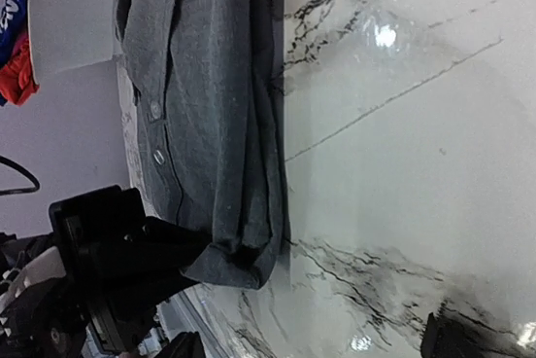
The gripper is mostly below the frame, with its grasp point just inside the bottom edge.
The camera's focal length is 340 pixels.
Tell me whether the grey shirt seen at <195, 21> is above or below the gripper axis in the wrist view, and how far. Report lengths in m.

up 0.093

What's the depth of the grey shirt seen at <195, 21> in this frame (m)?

0.143

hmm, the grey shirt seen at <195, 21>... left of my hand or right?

left

